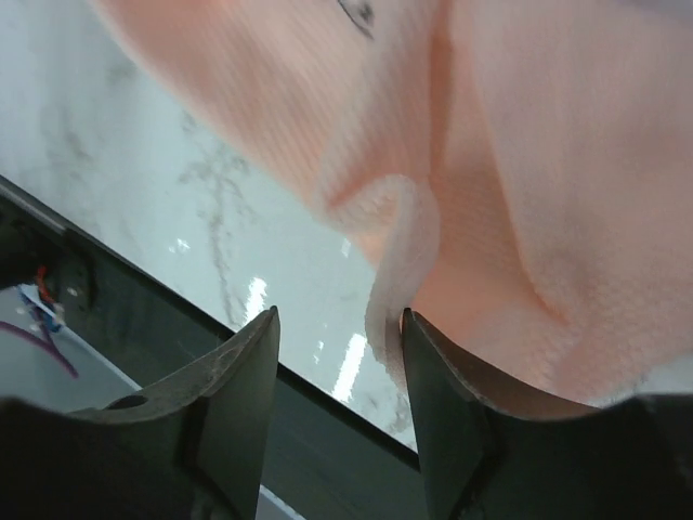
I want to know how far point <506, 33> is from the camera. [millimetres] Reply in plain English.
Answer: The depth is 170 millimeters.
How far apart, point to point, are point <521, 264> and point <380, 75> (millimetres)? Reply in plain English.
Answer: Looks like 104 millimeters.
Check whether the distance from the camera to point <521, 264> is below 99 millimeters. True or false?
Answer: false
